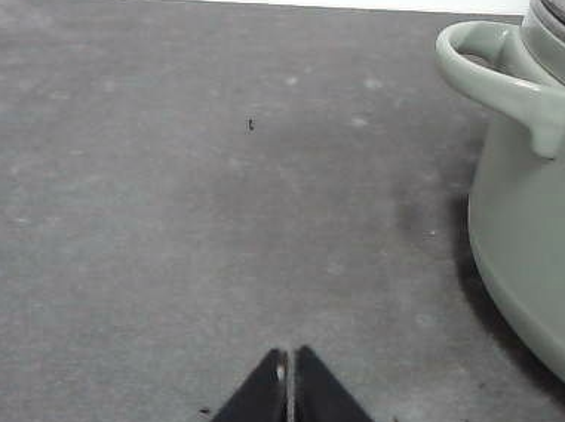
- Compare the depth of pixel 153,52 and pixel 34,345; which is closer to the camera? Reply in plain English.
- Between pixel 153,52 and pixel 34,345, the one more in the foreground is pixel 34,345.
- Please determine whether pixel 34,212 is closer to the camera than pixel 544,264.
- no
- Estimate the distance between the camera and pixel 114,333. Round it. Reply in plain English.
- As far as I can tell, pixel 114,333 is 29 cm from the camera.
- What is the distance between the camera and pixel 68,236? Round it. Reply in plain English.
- Seen from the camera, pixel 68,236 lies at a depth of 35 cm.
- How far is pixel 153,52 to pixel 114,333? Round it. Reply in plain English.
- Going straight from pixel 153,52 to pixel 114,333 covers 34 cm.
